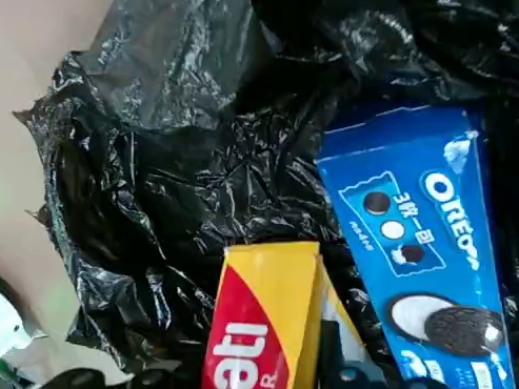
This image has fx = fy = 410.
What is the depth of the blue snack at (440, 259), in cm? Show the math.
Real size ~ 5.9 cm
Edges: (359, 270), (494, 252)
Size in pixels = sqrt((494 - 359)**2 + (270 - 252)**2) = 136 px
Distance = focal length * real size / size in pixels = 410 * 5.9 / 136 = 17.8 cm
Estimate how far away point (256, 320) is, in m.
0.12
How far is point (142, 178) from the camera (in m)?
0.27
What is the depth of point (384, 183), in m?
0.16
